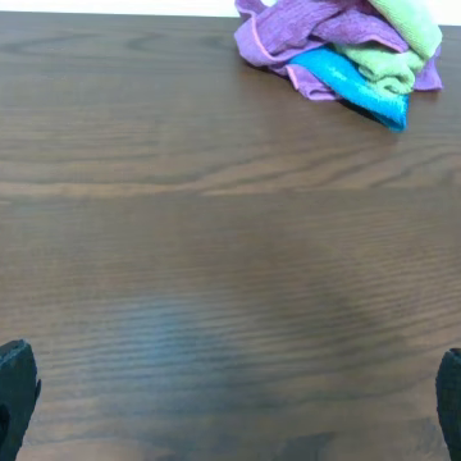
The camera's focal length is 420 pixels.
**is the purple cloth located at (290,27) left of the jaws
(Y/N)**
N

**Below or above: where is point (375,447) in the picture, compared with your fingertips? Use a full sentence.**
In the picture, point (375,447) is below the fingertips.

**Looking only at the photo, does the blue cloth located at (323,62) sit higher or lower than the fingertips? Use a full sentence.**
The blue cloth located at (323,62) is higher in the photo.

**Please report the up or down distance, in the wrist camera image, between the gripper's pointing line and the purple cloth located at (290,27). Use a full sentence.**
Measured in the wrist cam image, the purple cloth located at (290,27)'s vertical distance from the end effector's aim line is 0.083 m up.

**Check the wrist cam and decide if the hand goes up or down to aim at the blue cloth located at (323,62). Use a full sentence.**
Going by the hand-eye camera, the hand must shift toward the blue cloth located at (323,62) up.

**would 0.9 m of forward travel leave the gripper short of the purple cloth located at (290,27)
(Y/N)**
N

